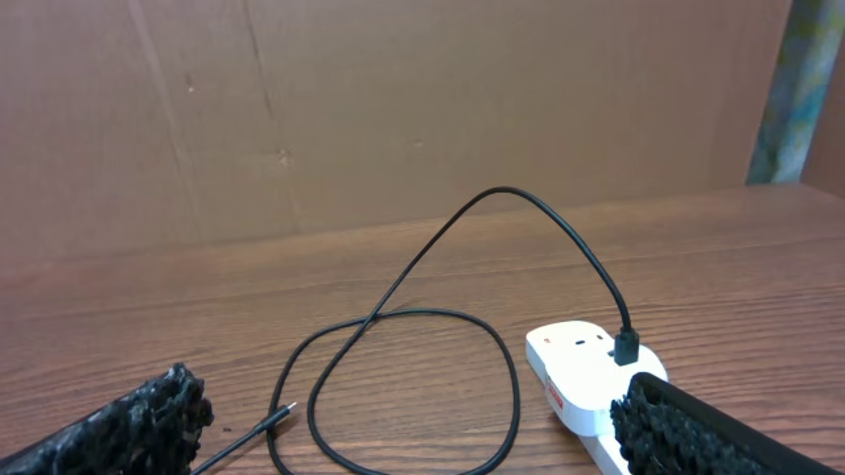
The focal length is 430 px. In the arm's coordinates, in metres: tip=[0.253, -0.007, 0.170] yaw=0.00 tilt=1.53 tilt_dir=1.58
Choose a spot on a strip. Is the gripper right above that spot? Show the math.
Strip: pixel (574, 376)
Spot straight below the gripper: below the image
Gap right in the image: about 0.081 m
Gap up in the image: about 0.128 m
Image right, in the arm's axes = (cos(yaw), sin(yaw)) = (cos(0.00), sin(0.00)) = (1.000, 0.000)
Image up, in the arm's axes = (-sin(yaw), cos(yaw)) = (0.000, 1.000)
Move = gap right * image right + gap up * image up = 0.081 * (1.000, 0.000) + 0.128 * (0.000, 1.000) = (0.081, 0.128) m
Goal = tip + move = (0.253, -0.007) + (0.081, 0.128) = (0.334, 0.121) m
Length of the move = sqrt(0.081^2 + 0.128^2) = 0.151 m
Lined up (within 0.02 m)? 0.151 >= 0.02, so no
